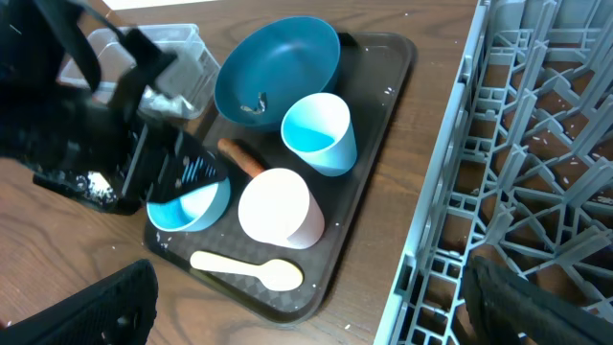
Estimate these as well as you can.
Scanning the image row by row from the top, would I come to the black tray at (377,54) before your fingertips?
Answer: yes
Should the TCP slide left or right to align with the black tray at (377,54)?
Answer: right
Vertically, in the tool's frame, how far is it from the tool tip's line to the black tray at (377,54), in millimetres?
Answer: up 39
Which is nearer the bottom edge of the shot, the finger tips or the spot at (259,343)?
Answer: the spot at (259,343)
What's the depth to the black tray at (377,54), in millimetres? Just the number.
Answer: 447
